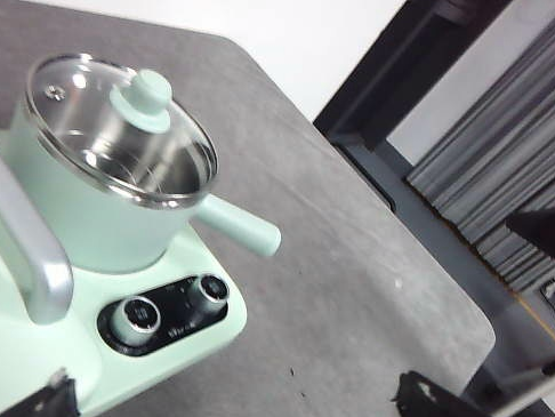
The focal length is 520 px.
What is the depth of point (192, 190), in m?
0.413
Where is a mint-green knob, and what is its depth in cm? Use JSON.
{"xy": [142, 102], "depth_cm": 37.8}
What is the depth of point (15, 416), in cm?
10.0
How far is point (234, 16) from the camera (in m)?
1.079
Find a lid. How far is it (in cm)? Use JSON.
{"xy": [109, 119], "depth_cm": 38.9}
